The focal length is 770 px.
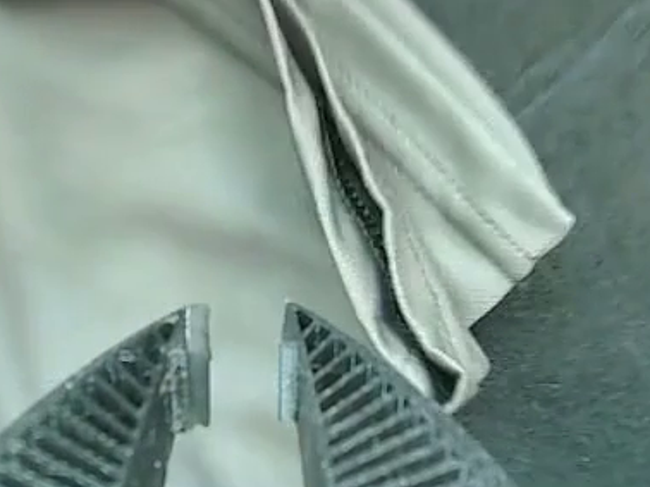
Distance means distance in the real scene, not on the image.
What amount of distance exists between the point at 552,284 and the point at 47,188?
13.3 centimetres

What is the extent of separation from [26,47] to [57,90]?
0.01 metres

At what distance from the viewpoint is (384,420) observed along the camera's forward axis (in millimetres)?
92

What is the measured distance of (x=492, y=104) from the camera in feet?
0.65

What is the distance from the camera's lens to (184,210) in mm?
173

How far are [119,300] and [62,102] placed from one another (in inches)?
2.15

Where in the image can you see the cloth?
(425, 202)

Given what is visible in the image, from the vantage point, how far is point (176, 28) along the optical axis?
0.19 m

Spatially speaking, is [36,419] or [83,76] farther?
[83,76]

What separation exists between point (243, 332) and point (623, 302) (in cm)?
10.0

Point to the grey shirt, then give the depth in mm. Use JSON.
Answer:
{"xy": [49, 166], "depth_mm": 198}

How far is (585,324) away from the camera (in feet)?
0.67

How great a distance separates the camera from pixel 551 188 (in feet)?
0.66

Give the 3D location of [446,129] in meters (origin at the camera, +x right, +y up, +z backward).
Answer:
(0.030, 0.028, -0.193)

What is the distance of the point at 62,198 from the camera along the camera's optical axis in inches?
7.59

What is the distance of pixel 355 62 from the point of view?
0.20 m

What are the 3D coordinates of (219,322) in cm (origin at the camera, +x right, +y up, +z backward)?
(-2.4, -1.8, -17.5)

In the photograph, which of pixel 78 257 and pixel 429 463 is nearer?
pixel 429 463
